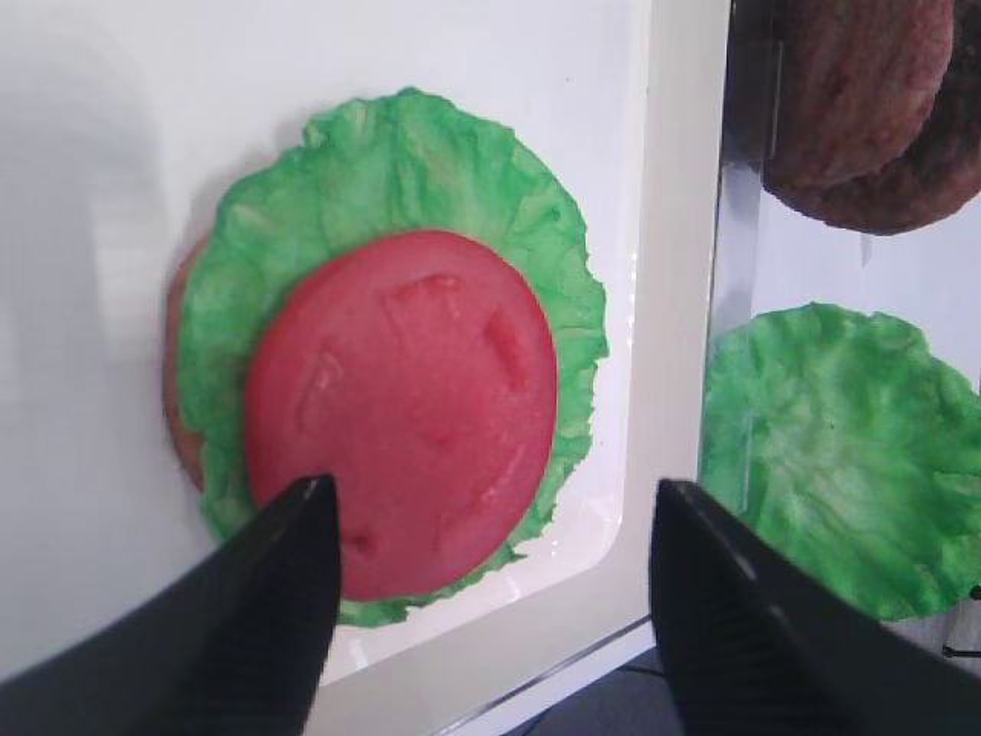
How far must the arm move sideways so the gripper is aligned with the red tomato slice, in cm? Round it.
Around 2cm left.

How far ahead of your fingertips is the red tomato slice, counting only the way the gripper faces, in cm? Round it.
Roughly 4cm ahead of the tips.

